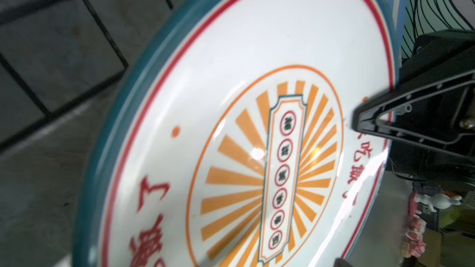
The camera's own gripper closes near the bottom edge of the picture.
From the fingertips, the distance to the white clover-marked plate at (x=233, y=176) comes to 3.7 centimeters.
